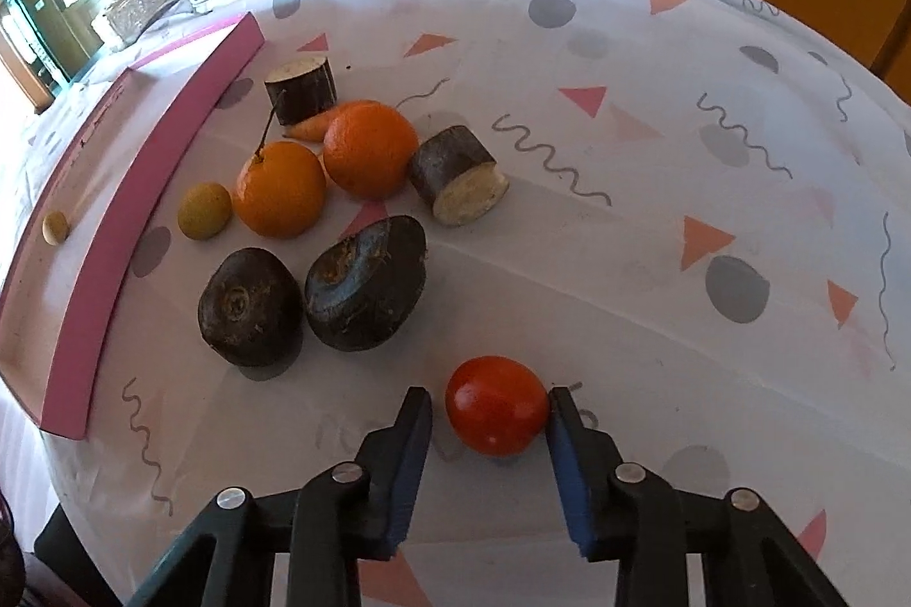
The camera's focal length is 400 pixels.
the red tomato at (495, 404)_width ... 3.1 centimeters
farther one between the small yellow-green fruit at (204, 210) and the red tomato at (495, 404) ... the small yellow-green fruit
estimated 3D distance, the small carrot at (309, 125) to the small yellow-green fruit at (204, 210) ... 6.6 centimeters
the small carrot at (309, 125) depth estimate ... 16.9 centimeters
